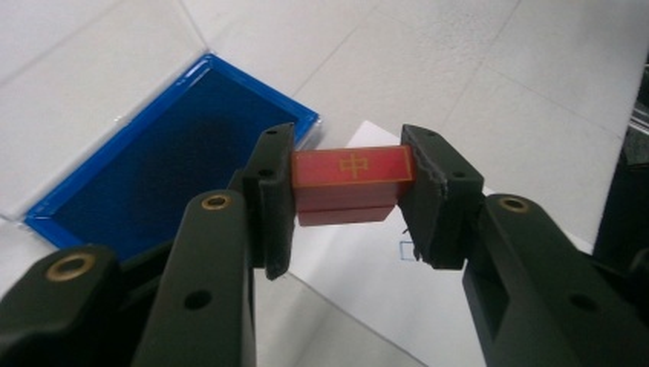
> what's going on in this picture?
a black gripper is holding a small red block with a gold character on it, above a white sheet of paper and a flat blue-framed pad on a pale tiled surface.
> Is the small red stamp block at x=352, y=178 in front of the surface at x=463, y=305, as seen from the camera?
yes
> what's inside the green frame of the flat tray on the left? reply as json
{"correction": "the frame is blue, not green", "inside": "a dark blue pad-like surface"}
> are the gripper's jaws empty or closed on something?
they're closed on something.
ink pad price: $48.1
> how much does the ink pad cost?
$48.1
